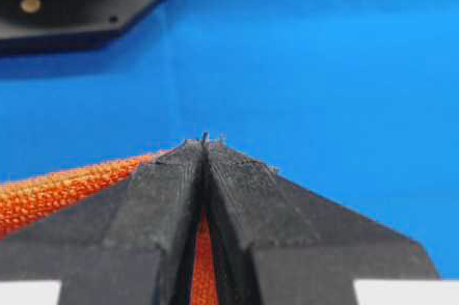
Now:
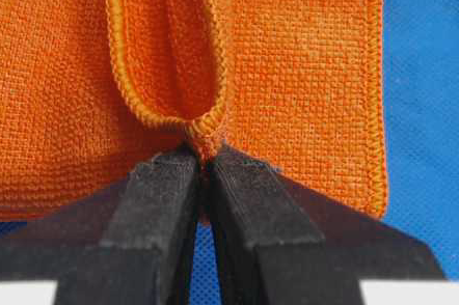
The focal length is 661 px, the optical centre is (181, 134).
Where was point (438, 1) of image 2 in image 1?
out of view
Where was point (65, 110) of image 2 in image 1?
out of view
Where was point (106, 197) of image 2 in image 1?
on the gripper
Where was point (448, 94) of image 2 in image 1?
out of view
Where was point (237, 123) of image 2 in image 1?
out of view
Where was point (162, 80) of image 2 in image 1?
out of view
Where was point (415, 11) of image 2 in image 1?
out of view
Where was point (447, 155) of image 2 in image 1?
out of view
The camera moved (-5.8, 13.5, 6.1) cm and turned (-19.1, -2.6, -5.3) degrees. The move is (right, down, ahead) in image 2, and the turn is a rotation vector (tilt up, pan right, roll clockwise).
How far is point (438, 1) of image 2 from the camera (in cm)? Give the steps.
In image 1: out of view, so can't triangulate
Estimated depth ≈ 21.0 cm
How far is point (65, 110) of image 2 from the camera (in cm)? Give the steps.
In image 1: out of view, so can't triangulate
Estimated depth ≈ 17.2 cm
